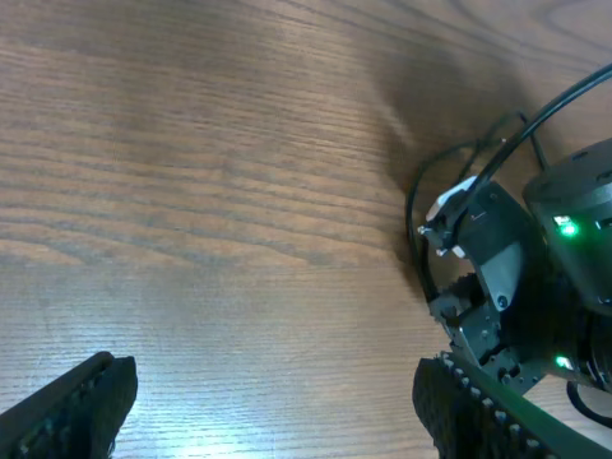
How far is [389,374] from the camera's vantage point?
349 mm

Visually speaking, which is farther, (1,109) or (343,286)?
(343,286)

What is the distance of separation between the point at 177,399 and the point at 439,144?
0.973ft

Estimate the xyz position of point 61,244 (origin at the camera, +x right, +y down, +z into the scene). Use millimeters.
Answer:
(-161, 10, 262)

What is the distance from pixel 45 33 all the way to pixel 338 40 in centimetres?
21.4

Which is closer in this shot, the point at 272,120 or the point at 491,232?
the point at 491,232

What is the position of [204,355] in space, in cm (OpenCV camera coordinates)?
(-7.3, 9.1, 29.4)

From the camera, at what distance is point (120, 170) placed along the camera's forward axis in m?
0.28

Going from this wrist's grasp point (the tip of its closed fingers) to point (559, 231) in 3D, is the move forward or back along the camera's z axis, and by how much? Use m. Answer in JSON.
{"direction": "forward", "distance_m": 0.082}

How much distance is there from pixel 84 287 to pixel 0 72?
5.86 inches

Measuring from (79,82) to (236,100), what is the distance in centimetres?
10.7

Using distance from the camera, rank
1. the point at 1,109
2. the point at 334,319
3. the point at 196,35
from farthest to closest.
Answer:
1. the point at 334,319
2. the point at 196,35
3. the point at 1,109

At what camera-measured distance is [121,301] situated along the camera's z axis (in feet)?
0.90

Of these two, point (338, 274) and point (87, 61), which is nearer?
point (87, 61)

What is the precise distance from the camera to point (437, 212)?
0.915ft

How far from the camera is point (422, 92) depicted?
1.202ft

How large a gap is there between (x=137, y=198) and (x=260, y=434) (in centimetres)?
19.6

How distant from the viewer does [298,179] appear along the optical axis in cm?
32.3

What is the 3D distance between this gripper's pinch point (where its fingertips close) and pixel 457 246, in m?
0.20

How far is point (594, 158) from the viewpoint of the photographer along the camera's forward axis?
0.571ft

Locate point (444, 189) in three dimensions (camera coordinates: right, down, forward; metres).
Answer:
(0.121, -0.035, 0.373)

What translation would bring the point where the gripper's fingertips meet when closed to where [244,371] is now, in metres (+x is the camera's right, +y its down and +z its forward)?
(-0.039, 0.072, 0.210)

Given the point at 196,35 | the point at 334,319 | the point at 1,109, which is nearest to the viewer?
the point at 1,109

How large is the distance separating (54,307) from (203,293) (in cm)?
9.8

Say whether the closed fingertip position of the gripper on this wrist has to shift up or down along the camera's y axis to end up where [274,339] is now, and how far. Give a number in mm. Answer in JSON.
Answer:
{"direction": "down", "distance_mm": 50}

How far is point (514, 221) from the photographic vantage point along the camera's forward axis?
0.851 feet

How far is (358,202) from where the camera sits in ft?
1.12
